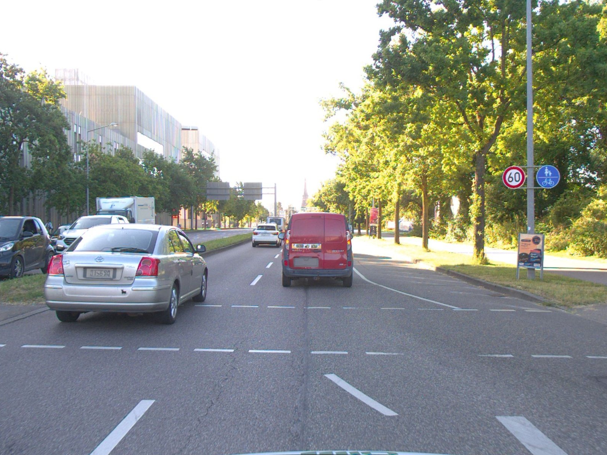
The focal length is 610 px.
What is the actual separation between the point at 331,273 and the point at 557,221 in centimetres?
2162

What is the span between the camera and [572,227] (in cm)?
2871

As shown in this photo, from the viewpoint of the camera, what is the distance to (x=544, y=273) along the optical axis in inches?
711

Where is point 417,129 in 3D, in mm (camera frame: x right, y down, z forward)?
(3900, -3183, 20758)

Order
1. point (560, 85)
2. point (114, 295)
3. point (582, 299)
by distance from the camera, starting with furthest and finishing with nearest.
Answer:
point (560, 85) → point (582, 299) → point (114, 295)

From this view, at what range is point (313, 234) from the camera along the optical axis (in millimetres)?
14272

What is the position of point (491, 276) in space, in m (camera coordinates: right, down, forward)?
(5.38, 1.34, 17.41)

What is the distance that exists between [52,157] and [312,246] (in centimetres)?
3433

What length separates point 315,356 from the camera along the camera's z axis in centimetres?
737

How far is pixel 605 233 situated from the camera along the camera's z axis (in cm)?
2371

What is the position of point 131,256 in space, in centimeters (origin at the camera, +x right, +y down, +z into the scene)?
(-230, 37, 826)

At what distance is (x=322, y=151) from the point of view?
52698 millimetres

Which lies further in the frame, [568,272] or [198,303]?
[568,272]

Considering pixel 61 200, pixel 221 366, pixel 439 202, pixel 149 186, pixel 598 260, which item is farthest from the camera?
pixel 149 186

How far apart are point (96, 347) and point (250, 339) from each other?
1955 millimetres

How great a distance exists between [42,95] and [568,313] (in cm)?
3956

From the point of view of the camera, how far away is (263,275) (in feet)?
60.9

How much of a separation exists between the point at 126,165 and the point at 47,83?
19531 mm

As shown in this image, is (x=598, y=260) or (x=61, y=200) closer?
(x=598, y=260)

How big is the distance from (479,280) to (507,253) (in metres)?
13.0

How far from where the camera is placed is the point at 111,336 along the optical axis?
334 inches

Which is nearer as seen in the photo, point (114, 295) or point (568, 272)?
point (114, 295)

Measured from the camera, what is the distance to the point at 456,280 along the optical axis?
58.8 ft
